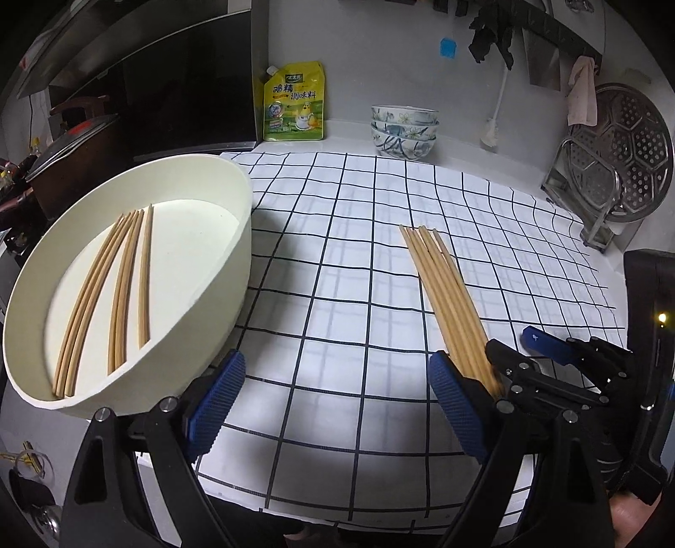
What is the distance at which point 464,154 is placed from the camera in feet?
1.51

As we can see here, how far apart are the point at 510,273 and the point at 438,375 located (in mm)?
223

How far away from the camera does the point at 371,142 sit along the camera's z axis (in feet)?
1.55

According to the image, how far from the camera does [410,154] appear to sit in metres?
0.38

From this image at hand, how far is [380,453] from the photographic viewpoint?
0.441 ft

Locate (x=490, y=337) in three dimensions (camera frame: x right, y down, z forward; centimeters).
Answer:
(13.5, 4.8, 19.6)

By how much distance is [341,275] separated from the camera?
232 mm

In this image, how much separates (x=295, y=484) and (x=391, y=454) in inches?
2.46

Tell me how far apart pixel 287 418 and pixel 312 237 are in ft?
0.59

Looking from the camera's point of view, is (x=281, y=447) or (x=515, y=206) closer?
(x=281, y=447)

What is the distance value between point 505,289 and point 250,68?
0.53 metres

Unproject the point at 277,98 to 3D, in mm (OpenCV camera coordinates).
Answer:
(-121, -372, 415)

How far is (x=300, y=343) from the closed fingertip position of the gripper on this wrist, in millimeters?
62

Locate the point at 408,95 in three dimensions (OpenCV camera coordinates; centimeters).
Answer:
(14.1, -37.2, 40.2)

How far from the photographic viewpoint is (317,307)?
20.8 cm

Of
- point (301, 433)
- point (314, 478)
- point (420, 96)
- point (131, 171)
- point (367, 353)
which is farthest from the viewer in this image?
point (420, 96)

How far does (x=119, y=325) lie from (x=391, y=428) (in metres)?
0.21

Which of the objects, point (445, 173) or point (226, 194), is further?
point (445, 173)

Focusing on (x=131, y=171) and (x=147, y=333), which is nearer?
(x=147, y=333)

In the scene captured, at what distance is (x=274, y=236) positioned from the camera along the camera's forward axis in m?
0.26

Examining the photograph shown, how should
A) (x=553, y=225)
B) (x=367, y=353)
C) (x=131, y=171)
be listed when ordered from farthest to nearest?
(x=553, y=225) → (x=131, y=171) → (x=367, y=353)

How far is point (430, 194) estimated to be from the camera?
0.34 m

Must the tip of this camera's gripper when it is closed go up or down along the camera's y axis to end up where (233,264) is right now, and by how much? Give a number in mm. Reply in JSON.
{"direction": "up", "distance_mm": 45}

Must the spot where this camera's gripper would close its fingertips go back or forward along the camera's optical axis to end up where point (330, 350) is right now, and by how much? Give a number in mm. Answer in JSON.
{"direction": "forward", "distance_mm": 52}

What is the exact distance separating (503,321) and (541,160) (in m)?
0.51

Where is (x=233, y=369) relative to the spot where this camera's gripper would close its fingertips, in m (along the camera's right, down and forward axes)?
(-0.043, 0.002, -0.032)

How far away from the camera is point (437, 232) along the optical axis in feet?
0.93
